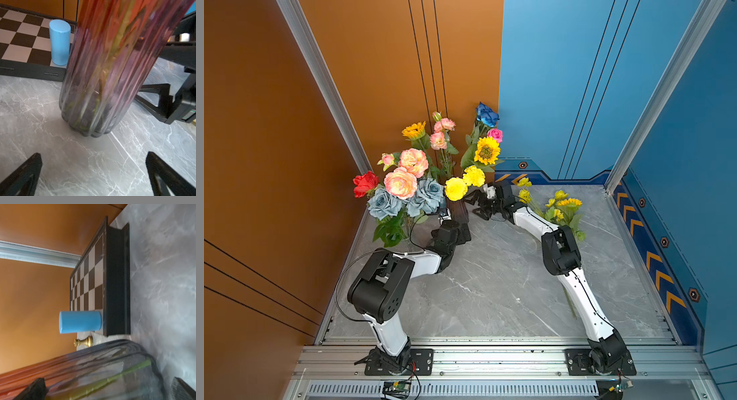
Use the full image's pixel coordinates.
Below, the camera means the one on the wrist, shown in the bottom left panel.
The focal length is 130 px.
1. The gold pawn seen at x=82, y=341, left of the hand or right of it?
left
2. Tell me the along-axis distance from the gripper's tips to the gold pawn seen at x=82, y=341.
0.213 m
